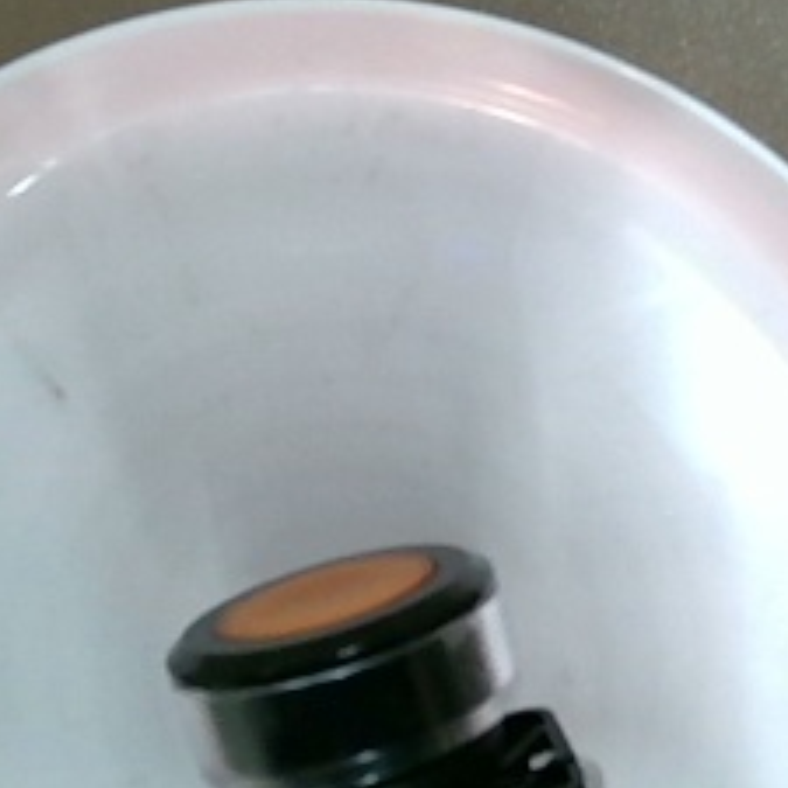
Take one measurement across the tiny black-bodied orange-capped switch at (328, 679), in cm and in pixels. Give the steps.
Actual size ≈ 3.2 cm
Edge pixels: (201, 713), (502, 633)
Apparent size = √((502 - 201)² + (713 - 633)²) = 311 px
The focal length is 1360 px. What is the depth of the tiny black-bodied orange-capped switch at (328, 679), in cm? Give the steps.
Distance = focal length · actual size / apparent size = 1360 · 3.2 / 311 = 14.0 cm
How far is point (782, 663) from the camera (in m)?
0.19
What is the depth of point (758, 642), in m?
0.19
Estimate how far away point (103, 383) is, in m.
0.18
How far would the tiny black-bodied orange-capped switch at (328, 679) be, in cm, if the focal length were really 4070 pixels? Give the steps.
Distance = focal length · actual size / apparent size = 4070 · 3.2 / 311 = 41.9 cm
